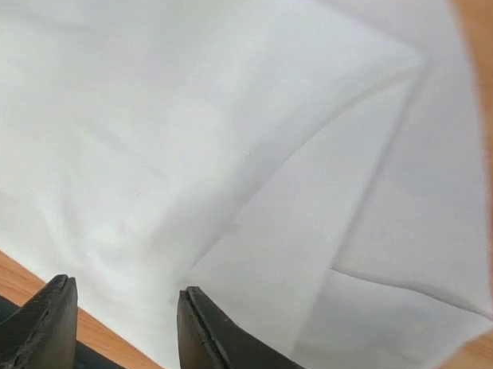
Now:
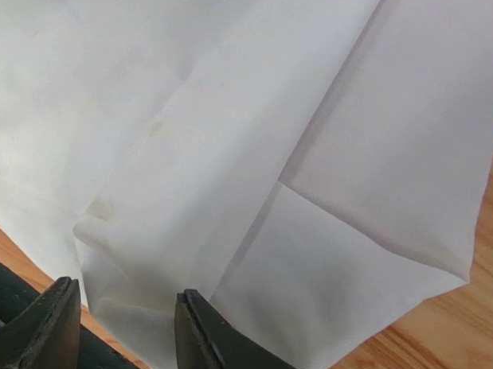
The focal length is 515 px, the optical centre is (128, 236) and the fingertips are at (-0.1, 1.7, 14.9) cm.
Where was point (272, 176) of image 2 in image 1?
[326, 266]
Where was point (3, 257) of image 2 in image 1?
[124, 362]
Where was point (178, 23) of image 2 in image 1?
[243, 173]
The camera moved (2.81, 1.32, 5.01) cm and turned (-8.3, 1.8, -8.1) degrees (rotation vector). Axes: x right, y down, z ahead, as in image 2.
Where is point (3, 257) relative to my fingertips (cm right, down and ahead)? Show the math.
In image 1: (124, 362)
Lens distortion: small
Without the rotation = (124, 362) rotated by (8.3, -1.8, 8.1) degrees = (96, 283)
Shift in x = 96 − 3 = 93 px
Pixels from centre = 96 − 128 = -32 px
Depth = (focal length × move right − pixels from centre × move ahead) ÷ shift = (515 × 2.81 − (-32) × 5.01) ÷ 93 = (1447.15 − (-160.32)) ÷ 93 = 1607.47 ÷ 93 = 17.3 cm
Right of the camera = (x − centre x) × depth ÷ focal length = (3 − 128) × 17.3 ÷ 515 = -4.2 cm
Down from the camera = (y − centre y) × depth ÷ focal length = (257 − 236) × 17.3 ÷ 515 = 0.7 cm
Offset = (right, down, depth) − fingertips = (-4.2, 0.7, 17.3) − (-0.1, 1.7, 14.9) = (-4.1, -1.0, 2.4) cm
Between the fingers? no
